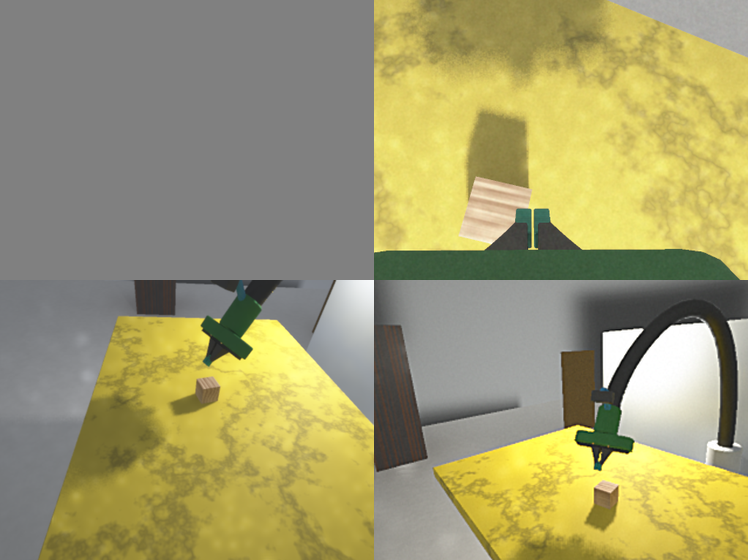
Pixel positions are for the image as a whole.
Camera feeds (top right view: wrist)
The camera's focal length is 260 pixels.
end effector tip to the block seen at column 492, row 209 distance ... 4 cm.
